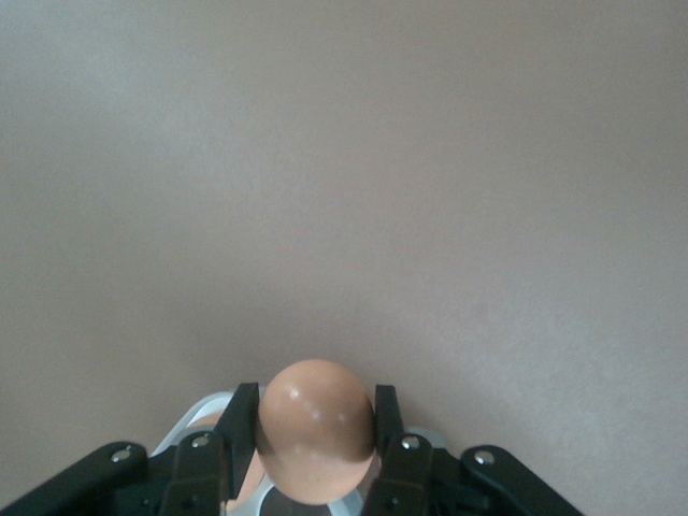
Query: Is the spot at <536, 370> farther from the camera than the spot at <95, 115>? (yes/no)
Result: No.
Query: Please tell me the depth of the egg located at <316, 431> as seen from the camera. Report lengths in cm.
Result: 13.1 cm.
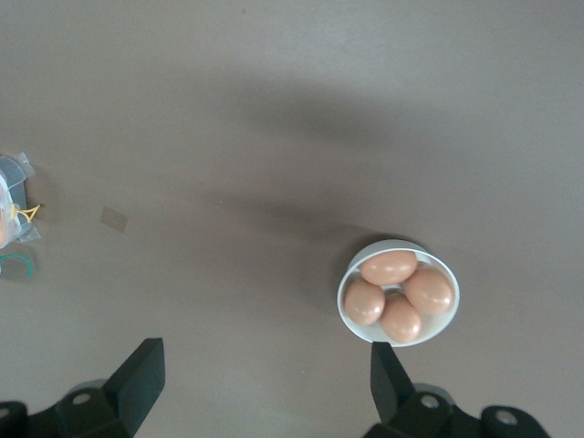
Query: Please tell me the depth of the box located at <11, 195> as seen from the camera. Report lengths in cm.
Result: 37.1 cm.
